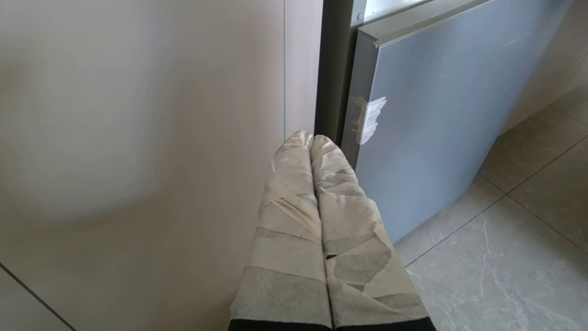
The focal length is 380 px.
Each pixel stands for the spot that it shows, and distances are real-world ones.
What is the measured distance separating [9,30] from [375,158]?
23.00 inches

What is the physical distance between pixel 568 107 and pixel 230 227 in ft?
5.223

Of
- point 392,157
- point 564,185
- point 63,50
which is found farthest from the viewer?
point 564,185

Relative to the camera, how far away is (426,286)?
3.697ft

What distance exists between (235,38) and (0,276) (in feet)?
1.407

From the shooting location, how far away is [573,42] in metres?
1.269

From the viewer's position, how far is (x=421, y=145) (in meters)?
0.827

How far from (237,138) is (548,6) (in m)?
0.694

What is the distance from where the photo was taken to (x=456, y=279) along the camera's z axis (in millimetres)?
1146

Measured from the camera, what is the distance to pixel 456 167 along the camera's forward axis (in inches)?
41.93

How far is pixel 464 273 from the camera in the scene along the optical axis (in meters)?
1.161

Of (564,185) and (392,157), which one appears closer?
(392,157)

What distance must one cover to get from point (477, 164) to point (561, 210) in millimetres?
394

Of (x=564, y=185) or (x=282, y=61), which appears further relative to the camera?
(x=564, y=185)

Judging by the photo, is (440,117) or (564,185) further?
(564,185)

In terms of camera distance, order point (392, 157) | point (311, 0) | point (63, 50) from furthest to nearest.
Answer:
point (392, 157)
point (311, 0)
point (63, 50)

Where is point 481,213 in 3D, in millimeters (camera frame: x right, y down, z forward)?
(623, 161, 1296)

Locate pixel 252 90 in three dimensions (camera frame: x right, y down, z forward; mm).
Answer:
(-62, -108, 555)

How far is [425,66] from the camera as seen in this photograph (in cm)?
63.6

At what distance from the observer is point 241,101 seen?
0.552 meters

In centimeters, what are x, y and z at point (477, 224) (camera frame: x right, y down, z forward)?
(59.8, 19.3, 126.9)

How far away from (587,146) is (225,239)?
147.8 centimetres

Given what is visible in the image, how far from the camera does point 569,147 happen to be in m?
1.493
